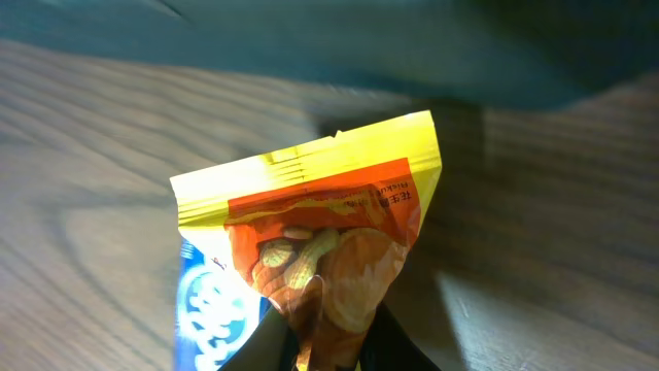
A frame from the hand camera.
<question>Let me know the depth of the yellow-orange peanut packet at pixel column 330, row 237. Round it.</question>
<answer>Around 7 cm</answer>
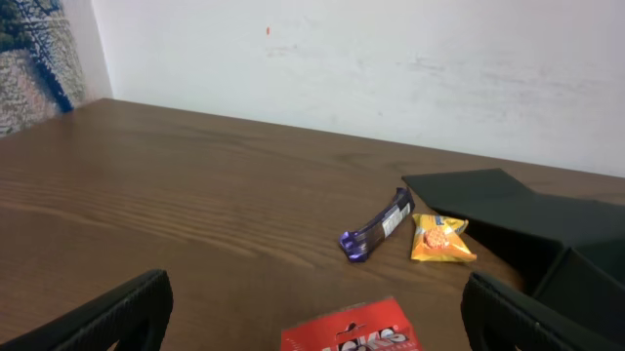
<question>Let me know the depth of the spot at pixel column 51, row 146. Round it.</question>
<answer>Around 48 cm</answer>
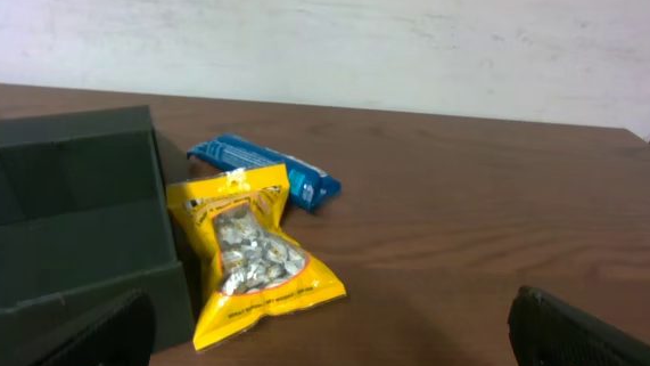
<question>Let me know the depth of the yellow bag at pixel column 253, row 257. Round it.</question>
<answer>Around 28 cm</answer>
